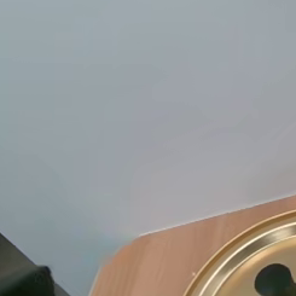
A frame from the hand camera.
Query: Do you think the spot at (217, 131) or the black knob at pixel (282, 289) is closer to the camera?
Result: the black knob at pixel (282, 289)
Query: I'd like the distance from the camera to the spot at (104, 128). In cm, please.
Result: 46.3 cm
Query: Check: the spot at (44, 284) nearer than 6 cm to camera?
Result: no
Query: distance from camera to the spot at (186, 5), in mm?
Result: 368 mm
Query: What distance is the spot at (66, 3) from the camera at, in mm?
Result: 388 mm
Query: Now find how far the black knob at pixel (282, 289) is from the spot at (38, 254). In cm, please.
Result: 41.2 cm
